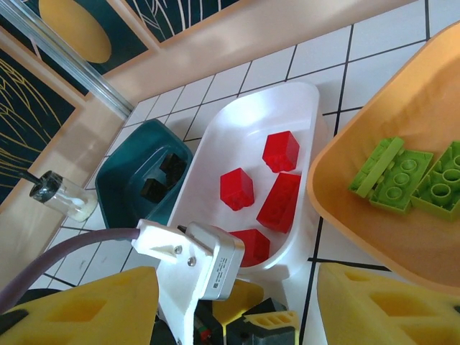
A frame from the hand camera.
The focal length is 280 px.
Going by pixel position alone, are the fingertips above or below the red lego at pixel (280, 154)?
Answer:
Below
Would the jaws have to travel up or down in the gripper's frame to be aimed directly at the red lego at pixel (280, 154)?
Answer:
Down
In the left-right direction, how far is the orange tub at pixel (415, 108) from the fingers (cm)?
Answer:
18.9cm to the right
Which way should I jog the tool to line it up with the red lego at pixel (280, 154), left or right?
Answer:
Right
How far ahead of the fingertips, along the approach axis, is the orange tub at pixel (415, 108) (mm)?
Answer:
224mm
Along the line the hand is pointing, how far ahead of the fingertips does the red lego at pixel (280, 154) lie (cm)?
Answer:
24.5cm
